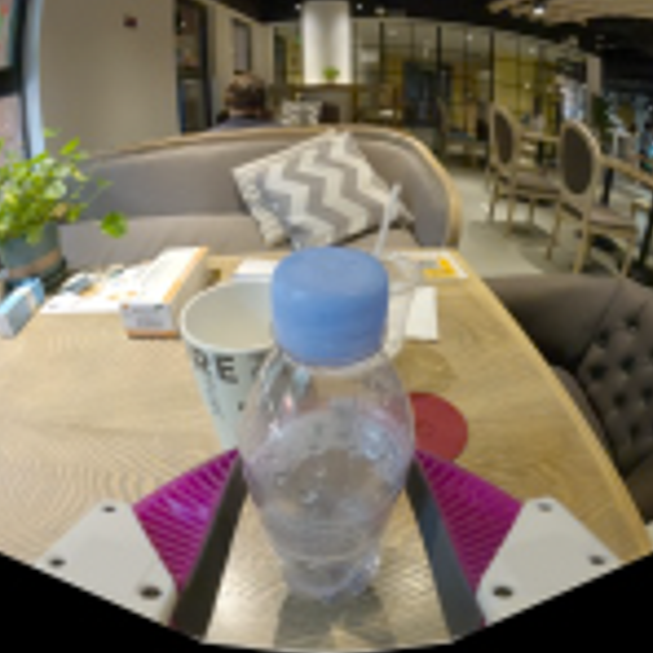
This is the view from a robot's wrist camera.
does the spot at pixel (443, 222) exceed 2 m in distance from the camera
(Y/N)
N
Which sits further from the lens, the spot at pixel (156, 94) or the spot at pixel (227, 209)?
the spot at pixel (156, 94)
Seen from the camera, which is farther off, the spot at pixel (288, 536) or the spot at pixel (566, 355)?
the spot at pixel (566, 355)
